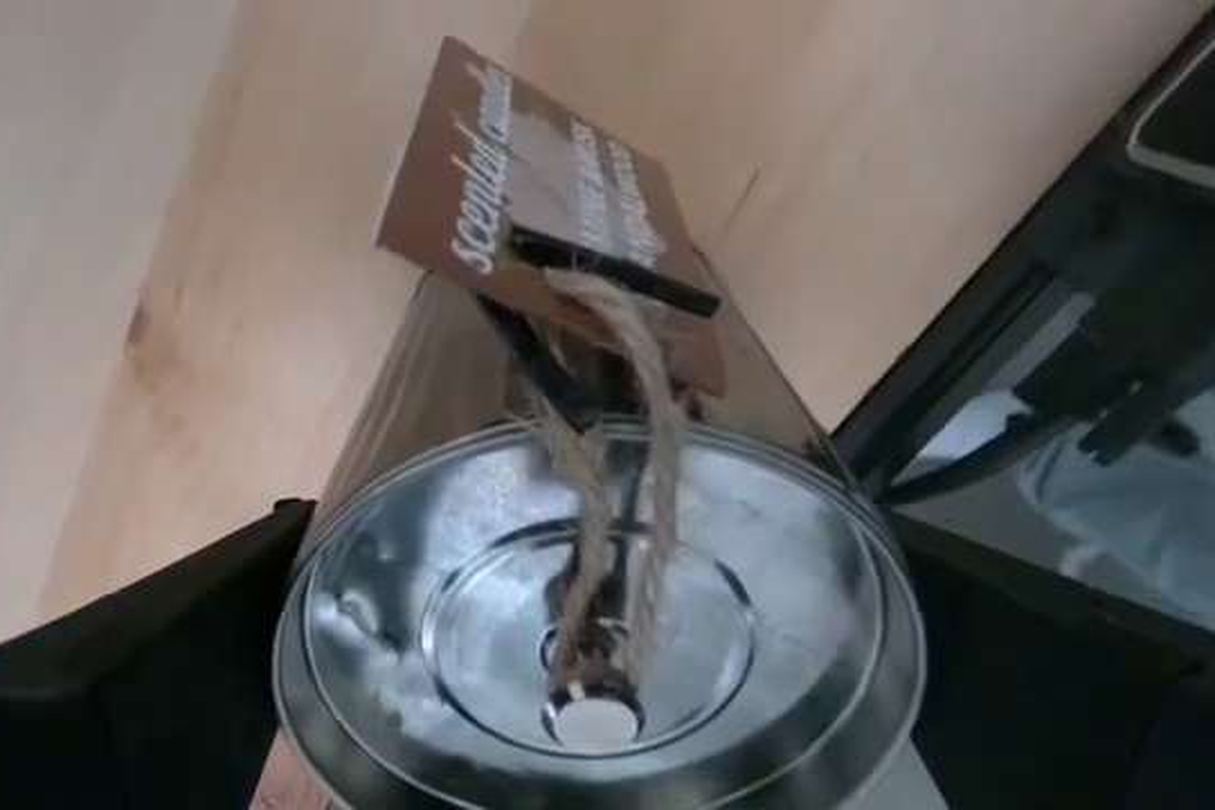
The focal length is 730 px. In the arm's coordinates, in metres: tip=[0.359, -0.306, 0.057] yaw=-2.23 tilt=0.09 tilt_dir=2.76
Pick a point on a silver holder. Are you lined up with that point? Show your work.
Silver holder: at (590, 608)
Spot straight below the gripper: (586, 539)
Error right in the picture ≈ -0.003 m
Error up in the picture ≈ 0.010 m (measured parallel to the ground, though from here the point appears below the landing spot)
Picture right, in the arm's axes = (cos(yaw), sin(yaw)) = (cos(-2.23), sin(-2.23)) = (-0.612, -0.790)
Picture up, in the arm's axes = (-sin(yaw), cos(yaw)) = (0.790, -0.612)
Move = error right · picture right + error up · picture up = -0.003 · (-0.612, -0.790) + 0.010 · (0.790, -0.612) = (0.010, -0.004) m
Target = tip + move = (0.359, -0.306) + (0.010, -0.004) = (0.369, -0.310) m
Distance to move = √(0.010² + (-0.004)²) = 0.011 m
Lined up (within 0.02 m)? 0.011 < 0.02, so yes
